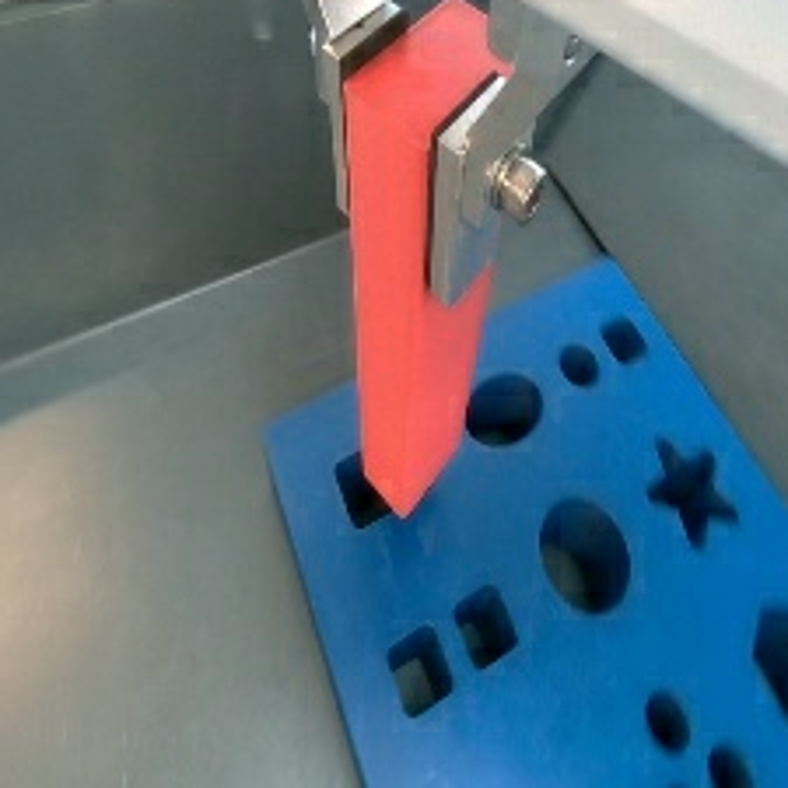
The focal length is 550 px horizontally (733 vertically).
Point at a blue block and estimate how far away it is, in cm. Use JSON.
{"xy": [604, 583], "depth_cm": 28.1}
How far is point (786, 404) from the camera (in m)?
0.327
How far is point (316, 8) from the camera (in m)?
0.115
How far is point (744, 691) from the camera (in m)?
0.234
